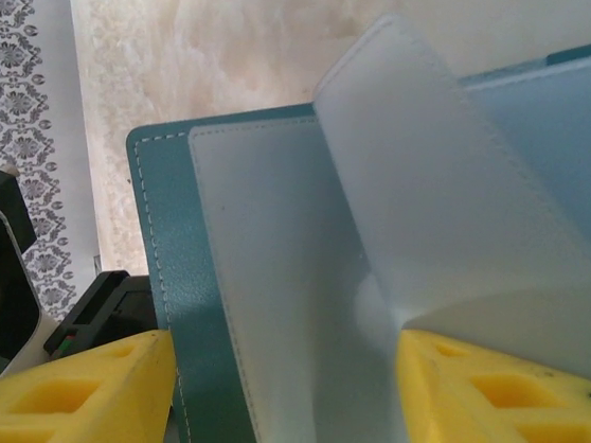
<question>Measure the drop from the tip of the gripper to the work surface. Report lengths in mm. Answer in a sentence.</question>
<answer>I'd estimate 39 mm.</answer>
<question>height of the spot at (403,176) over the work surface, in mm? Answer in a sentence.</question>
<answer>Its height is 20 mm.</answer>
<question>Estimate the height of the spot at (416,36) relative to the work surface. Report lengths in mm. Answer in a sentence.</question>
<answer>It's 0 mm up.</answer>
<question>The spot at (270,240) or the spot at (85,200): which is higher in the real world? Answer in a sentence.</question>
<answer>The spot at (270,240) is higher.</answer>
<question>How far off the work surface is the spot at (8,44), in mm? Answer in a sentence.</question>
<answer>It's 67 mm up.</answer>
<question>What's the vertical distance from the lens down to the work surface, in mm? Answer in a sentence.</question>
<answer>It's 84 mm up.</answer>
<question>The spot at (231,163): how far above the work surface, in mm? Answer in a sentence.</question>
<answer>Its height is 44 mm.</answer>
